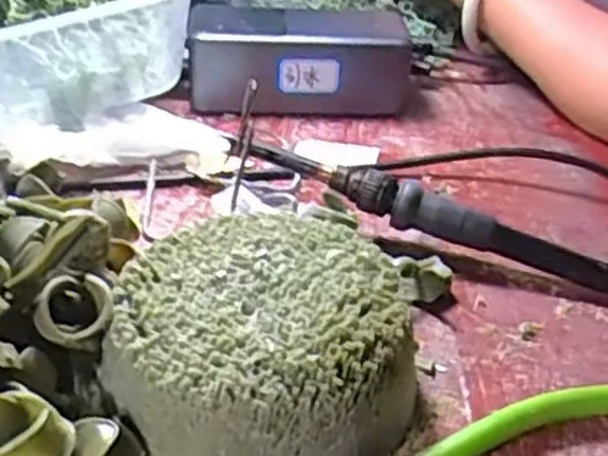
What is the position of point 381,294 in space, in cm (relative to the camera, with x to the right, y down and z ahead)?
(2.7, 2.3, 27.9)

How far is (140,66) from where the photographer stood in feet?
1.414

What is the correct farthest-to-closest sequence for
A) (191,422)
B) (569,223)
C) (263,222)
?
(569,223) → (263,222) → (191,422)

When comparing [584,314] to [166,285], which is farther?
[584,314]

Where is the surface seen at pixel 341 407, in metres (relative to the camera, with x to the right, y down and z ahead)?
(0.012, 0.055, 0.250)

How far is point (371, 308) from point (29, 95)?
0.246 metres

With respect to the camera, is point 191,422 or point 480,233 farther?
point 480,233

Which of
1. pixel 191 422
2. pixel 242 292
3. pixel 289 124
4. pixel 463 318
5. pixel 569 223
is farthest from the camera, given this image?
pixel 289 124

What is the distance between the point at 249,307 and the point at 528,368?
0.119 m

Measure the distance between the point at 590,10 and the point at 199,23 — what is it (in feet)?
0.793

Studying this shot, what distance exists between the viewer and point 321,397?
0.247 m

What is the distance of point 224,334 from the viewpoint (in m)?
0.259

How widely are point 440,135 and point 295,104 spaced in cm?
8.9

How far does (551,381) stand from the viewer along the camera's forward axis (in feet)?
1.020

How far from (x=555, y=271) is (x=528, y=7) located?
0.225m

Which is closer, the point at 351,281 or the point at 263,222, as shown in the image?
the point at 351,281

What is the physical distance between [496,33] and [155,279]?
0.339 metres

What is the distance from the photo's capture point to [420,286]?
343mm

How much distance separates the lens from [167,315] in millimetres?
266

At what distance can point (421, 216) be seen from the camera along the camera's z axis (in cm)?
36.2

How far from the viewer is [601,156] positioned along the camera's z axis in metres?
0.475

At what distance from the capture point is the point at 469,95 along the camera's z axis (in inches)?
20.79

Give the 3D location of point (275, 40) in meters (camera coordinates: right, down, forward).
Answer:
(-0.016, -0.107, 0.461)
